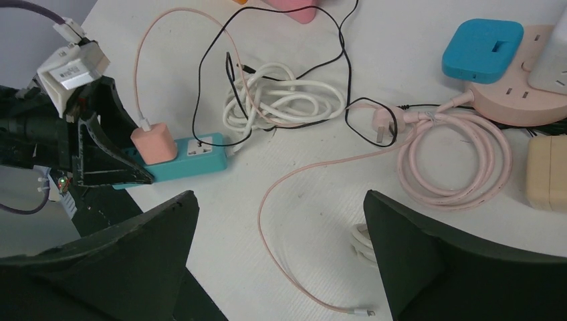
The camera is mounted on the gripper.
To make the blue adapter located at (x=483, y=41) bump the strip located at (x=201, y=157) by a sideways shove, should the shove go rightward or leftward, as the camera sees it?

leftward

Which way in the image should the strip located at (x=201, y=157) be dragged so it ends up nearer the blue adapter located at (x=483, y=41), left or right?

right

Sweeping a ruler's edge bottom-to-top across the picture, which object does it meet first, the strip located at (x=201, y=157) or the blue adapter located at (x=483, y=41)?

the strip

